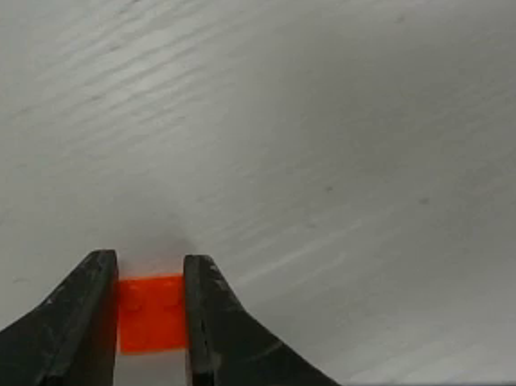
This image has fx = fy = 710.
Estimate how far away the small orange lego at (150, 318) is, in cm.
15.4
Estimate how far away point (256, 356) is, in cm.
9.0
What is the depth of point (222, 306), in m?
0.11
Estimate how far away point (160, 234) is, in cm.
15.7
